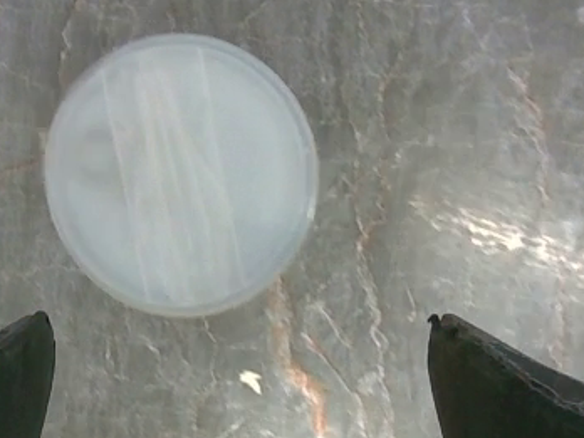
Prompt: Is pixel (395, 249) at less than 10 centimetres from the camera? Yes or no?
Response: no

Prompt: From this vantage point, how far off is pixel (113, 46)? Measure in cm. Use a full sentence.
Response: The camera is separated from pixel (113, 46) by 26.0 centimetres.

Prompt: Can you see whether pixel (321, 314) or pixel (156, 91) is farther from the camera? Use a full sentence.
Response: For pixel (321, 314) versus pixel (156, 91), the deeper object is pixel (321, 314).

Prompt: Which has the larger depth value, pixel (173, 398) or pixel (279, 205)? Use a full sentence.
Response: Of pixel (173, 398) and pixel (279, 205), the one sitting further away is pixel (173, 398).

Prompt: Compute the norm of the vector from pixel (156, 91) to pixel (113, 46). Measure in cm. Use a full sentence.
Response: Measured point to point, pixel (156, 91) and pixel (113, 46) are 9.9 centimetres apart.

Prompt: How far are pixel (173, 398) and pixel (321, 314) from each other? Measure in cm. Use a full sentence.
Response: The distance from pixel (173, 398) to pixel (321, 314) is 7.2 centimetres.

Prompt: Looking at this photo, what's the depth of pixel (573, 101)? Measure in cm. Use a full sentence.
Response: In camera coordinates, pixel (573, 101) has a depth of 25.6 centimetres.

